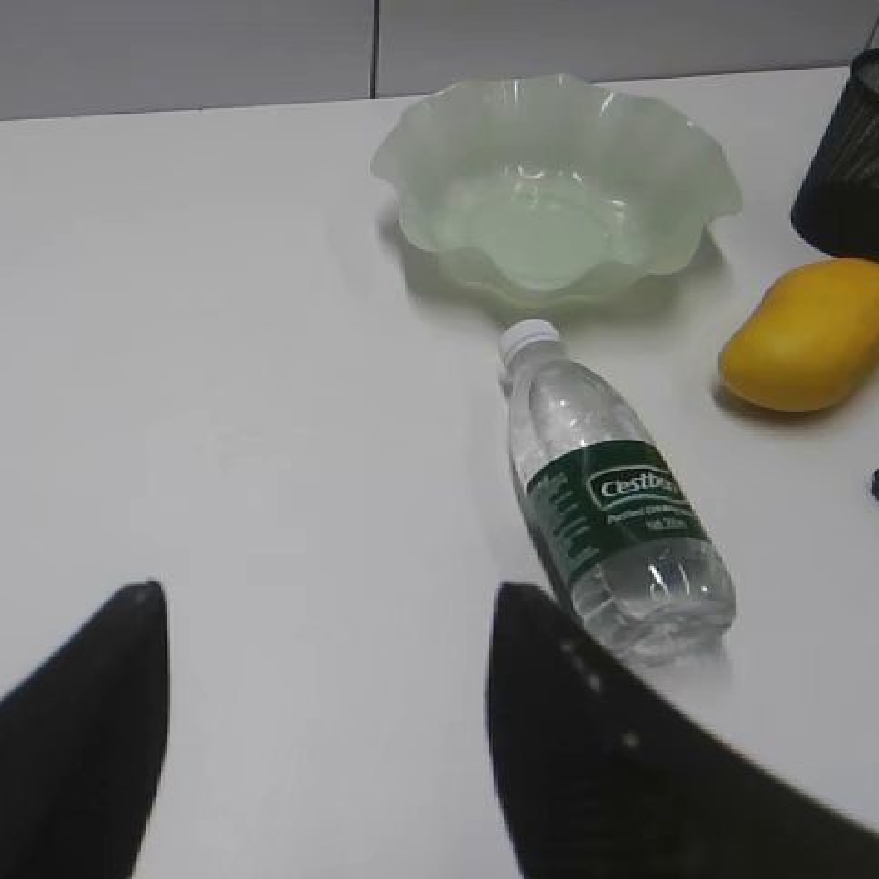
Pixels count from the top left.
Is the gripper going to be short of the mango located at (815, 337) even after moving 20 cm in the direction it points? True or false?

true

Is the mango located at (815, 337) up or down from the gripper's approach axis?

down

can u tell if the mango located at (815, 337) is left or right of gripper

right

